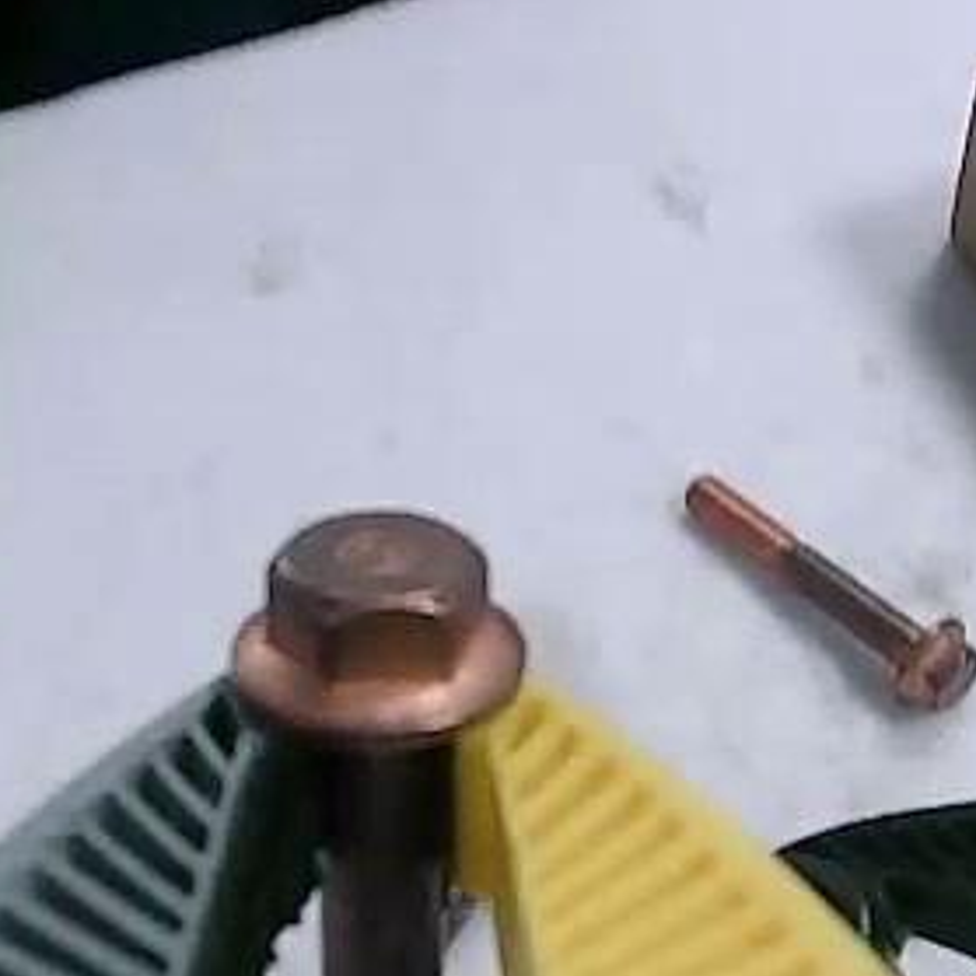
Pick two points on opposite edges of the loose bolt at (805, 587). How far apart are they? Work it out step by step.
Physical span ≈ 7.2 cm
Endpoints: (689, 517), (970, 687)
Span in pixels = √((970 − 689)² + (687 − 517)²) = 328 px
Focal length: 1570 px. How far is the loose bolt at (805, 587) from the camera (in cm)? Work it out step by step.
Distance = focal length × physical span ÷ span in pixels = 1570 × 7.2 ÷ 328 = 34.5 cm
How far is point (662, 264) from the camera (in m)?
0.416
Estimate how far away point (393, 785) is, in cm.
11.5
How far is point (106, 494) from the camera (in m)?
0.378
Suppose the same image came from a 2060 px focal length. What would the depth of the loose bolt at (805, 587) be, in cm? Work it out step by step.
Distance = focal length × physical span ÷ span in pixels = 2060 × 7.2 ÷ 328 = 45.2 cm
